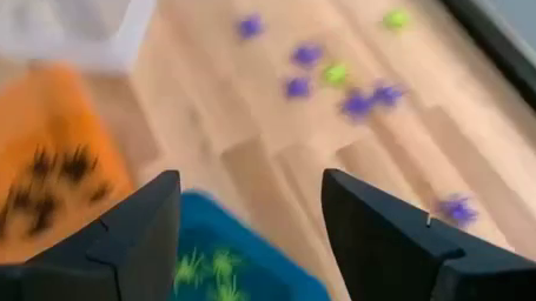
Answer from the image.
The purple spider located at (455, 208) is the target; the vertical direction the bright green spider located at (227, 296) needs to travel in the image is up.
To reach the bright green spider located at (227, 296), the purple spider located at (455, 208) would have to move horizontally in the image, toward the left.
